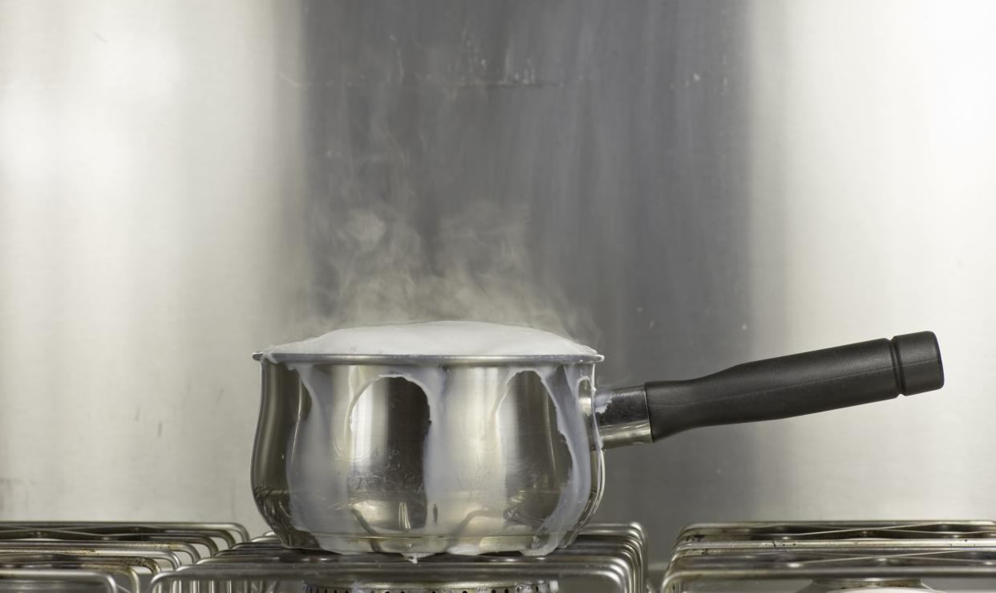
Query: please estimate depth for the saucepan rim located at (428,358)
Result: 69.4 cm
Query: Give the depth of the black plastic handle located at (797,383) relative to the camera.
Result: 74.7 cm
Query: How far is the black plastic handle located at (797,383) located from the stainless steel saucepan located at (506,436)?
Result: 14.9 cm
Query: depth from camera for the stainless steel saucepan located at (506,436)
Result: 70.4 cm
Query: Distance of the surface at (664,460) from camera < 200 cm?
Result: yes
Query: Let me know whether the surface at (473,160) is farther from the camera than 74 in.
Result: no
